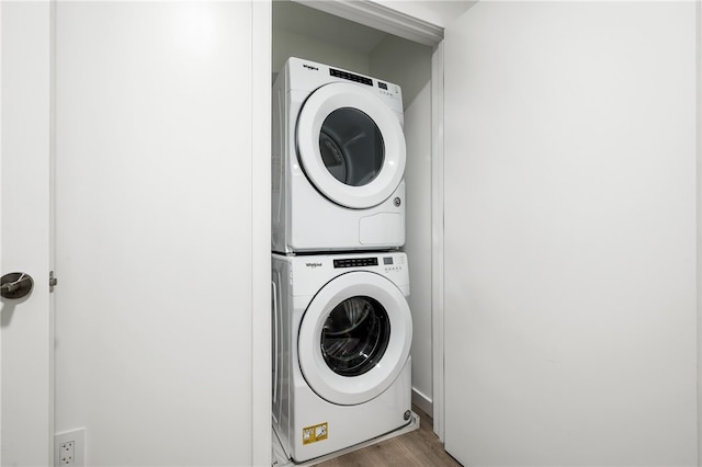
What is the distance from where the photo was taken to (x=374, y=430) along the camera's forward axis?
145cm

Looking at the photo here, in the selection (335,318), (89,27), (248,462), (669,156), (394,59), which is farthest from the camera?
(394,59)

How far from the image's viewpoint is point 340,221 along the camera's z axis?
1420mm

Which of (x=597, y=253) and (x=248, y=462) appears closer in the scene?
(x=597, y=253)

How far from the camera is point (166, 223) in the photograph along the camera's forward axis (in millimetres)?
1047

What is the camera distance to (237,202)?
1.13 metres

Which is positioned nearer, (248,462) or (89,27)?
(89,27)

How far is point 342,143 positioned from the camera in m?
1.60

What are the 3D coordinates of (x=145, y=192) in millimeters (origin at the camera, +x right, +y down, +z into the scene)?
(-648, -130, 1020)

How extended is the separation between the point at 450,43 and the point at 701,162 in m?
1.01

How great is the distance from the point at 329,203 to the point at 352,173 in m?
0.29

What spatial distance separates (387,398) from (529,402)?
0.62 metres

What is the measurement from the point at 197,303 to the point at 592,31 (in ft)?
4.75

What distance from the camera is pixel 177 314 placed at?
1.07m

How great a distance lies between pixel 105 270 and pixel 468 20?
1.59m

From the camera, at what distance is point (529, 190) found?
3.51 feet

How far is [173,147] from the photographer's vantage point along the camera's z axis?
1051mm

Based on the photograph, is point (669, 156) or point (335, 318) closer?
point (669, 156)

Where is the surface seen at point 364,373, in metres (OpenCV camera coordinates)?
(0.06, 0.64, 1.48)

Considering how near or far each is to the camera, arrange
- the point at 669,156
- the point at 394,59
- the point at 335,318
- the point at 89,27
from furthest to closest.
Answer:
the point at 394,59, the point at 335,318, the point at 89,27, the point at 669,156

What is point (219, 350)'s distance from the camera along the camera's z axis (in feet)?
3.68

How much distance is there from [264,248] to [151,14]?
820mm

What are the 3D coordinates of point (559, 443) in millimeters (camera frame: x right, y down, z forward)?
(632, 635, 978)
